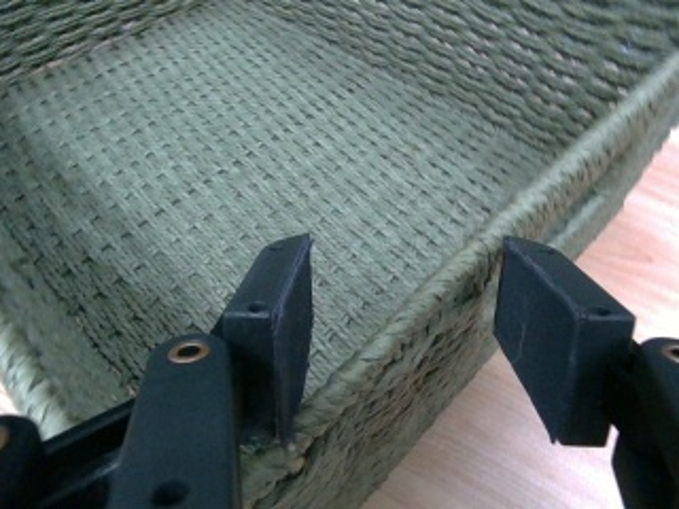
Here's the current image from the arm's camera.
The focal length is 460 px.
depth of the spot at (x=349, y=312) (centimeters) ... 22
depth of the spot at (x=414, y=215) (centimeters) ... 25
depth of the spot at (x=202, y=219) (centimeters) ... 26
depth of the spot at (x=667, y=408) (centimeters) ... 6
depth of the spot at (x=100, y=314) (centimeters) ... 23
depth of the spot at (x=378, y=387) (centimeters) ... 9
